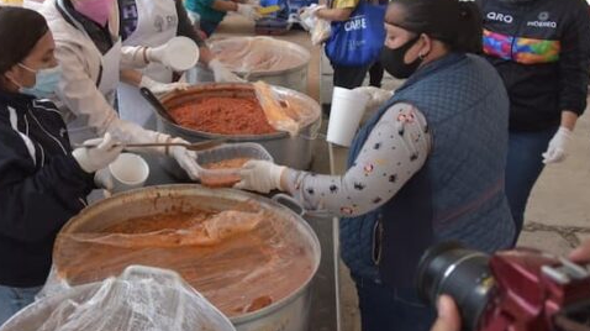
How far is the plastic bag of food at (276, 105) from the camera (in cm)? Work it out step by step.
Endpoints: (256, 82), (291, 135)
Real size ≈ 26.3 cm
Apparent size = √((291 − 256)² + (135 − 82)²) = 64 px
Focal length ≈ 690 px
Depth = focal length × real size ÷ apparent size = 690 × 26.3 ÷ 64 = 283.5 cm
